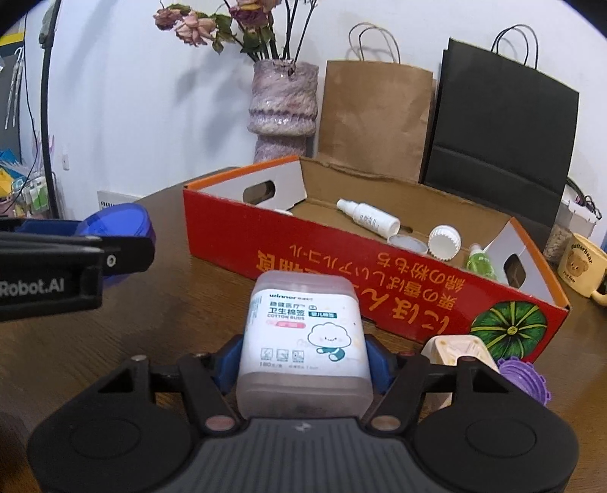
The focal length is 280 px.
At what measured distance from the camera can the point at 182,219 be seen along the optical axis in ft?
1.118

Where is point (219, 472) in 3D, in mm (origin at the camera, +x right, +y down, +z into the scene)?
(-15, 36, 40)

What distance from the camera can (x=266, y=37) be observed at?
1.196 ft

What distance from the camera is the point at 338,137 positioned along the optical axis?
484mm

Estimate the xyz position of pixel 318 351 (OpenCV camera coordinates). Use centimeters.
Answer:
(0.6, 3.3, 11.5)

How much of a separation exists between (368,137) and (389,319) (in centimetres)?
38.1

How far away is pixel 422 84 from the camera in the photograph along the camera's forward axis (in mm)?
379

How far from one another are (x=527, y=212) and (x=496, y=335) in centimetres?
34.1

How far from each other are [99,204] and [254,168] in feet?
3.515

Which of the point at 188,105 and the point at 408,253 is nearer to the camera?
the point at 408,253

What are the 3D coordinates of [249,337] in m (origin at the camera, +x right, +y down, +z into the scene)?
(-0.024, 0.028, 0.119)

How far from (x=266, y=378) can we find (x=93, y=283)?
0.071 m

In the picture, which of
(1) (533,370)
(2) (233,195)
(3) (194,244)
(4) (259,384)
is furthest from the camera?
(2) (233,195)

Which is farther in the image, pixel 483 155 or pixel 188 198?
pixel 483 155

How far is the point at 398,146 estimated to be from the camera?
1.428ft

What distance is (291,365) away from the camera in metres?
0.108

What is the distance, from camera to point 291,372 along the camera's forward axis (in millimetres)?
106

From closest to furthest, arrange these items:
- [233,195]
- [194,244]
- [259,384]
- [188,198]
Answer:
[259,384] < [188,198] < [194,244] < [233,195]

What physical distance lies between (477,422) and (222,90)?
0.751 metres

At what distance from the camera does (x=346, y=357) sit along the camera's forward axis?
0.114 meters

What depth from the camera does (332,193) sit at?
16.04 inches

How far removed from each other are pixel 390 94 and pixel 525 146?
248 millimetres

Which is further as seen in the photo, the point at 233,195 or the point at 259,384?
the point at 233,195
